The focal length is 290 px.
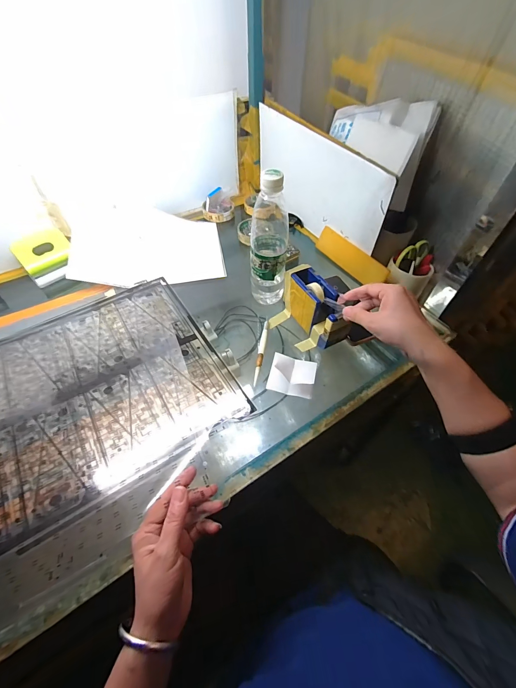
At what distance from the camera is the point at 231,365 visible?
0.639m

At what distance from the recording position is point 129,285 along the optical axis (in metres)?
0.599

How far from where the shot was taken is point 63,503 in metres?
0.356

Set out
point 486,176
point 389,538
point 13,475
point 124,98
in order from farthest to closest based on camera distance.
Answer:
point 389,538, point 124,98, point 486,176, point 13,475

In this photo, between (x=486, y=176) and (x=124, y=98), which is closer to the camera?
(x=486, y=176)

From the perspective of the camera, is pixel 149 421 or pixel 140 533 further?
pixel 149 421

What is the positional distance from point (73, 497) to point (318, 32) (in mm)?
1055

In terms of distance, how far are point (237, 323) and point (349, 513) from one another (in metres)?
0.827

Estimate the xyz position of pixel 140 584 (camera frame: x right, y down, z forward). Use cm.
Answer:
(-11.1, 22.6, 27.6)

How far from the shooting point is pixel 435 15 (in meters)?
0.464

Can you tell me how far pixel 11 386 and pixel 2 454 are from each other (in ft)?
0.383

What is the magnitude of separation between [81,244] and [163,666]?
0.634 meters

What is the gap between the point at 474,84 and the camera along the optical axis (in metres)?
0.448

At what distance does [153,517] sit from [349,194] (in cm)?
61.2

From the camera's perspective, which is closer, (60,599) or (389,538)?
(60,599)

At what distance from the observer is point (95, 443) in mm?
406

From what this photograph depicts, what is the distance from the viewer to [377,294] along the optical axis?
0.387 meters

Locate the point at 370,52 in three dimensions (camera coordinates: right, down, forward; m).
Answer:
(0.224, -0.584, 0.586)

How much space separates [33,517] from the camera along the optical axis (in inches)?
13.89

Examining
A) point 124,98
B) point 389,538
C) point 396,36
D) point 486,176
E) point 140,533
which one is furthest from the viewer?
point 389,538

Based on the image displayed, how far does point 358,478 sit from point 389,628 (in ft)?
3.251

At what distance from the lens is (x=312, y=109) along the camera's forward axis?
0.792m

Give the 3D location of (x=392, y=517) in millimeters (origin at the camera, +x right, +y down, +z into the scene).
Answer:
(490, 630, 1062)
